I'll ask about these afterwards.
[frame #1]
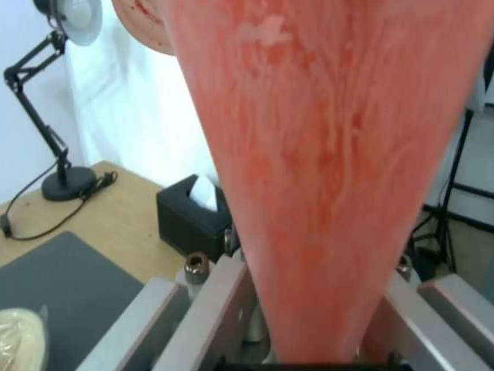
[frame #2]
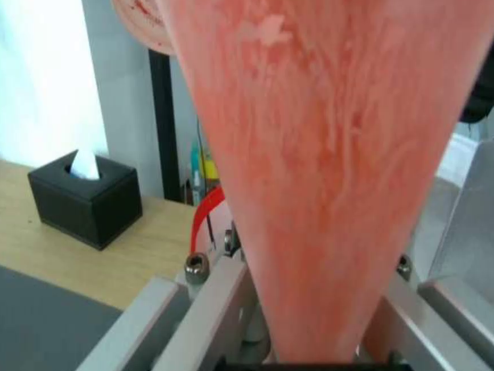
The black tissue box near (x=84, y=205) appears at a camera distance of 54.5 cm.
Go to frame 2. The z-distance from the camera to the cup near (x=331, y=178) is 5.1 cm.
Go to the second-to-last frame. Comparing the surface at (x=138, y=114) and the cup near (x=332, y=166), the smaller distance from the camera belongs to the cup near (x=332, y=166).
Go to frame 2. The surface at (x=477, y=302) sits 7.1 cm from the camera.
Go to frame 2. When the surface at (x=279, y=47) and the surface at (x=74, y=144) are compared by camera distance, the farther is the surface at (x=74, y=144).
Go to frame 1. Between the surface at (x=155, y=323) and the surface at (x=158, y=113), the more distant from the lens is the surface at (x=158, y=113).
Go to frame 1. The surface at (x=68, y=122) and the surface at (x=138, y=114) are 39.7 cm apart.
